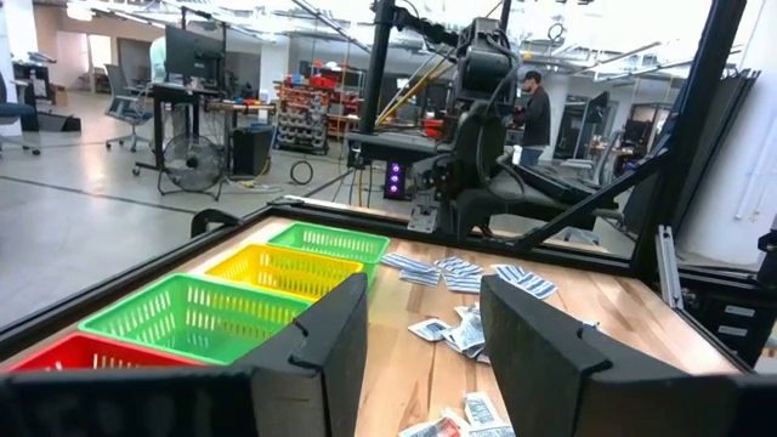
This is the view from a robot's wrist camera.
Query: What side-to-side motion aligns the claw with the green basket at (198, 317), in inches? Roughly is fine. Tell me briefly.
Result: 8 inches left or so.
Query: Along the gripper frame's vertical axis, how far is the green basket at (198, 317) from where the gripper points, in inches? Roughly is fine. Answer in a sentence.
Result: The green basket at (198, 317) is 7 inches down.
Query: How far forward, along the gripper's axis, is the green basket at (198, 317) from the tips of the jaws, in inches? Roughly is fine. Tell me briefly.
Result: Approx. 9 inches.
